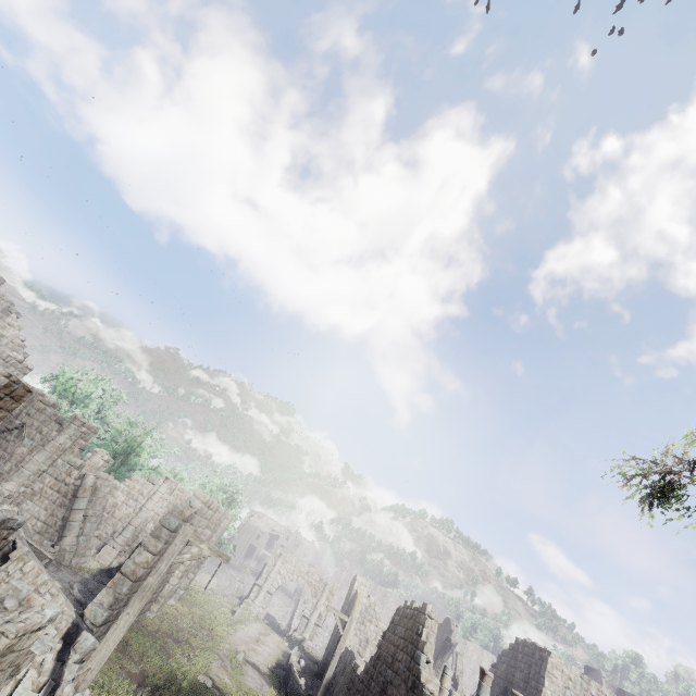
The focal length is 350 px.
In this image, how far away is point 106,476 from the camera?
20.9m

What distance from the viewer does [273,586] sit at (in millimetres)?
35500

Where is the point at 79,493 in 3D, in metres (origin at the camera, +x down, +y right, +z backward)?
(8.25, -15.23, -19.77)

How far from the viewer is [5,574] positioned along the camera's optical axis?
447 inches

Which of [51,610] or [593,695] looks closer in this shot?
[51,610]

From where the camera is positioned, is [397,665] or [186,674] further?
[397,665]

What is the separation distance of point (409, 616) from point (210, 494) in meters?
21.1

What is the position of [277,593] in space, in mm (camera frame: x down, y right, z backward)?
(33429, -9562, -47438)

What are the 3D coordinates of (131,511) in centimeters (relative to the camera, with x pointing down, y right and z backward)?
(1146, -1520, -2438)

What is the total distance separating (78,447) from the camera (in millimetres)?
21250

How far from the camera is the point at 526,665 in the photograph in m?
21.8

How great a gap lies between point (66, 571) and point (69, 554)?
116 centimetres

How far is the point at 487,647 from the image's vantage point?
240 feet

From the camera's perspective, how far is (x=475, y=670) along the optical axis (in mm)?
57750

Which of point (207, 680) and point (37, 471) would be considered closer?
point (207, 680)

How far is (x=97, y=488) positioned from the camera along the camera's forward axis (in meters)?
20.2

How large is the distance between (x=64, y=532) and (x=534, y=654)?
2817cm

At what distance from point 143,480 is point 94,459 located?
3.67 m

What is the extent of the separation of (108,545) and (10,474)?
23.9ft

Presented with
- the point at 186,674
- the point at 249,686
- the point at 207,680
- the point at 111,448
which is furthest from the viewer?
the point at 111,448

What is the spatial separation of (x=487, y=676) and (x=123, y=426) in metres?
31.6

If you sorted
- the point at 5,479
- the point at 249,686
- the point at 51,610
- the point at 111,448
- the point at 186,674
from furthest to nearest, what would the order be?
the point at 111,448 > the point at 5,479 > the point at 249,686 > the point at 186,674 > the point at 51,610

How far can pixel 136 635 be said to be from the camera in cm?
1361
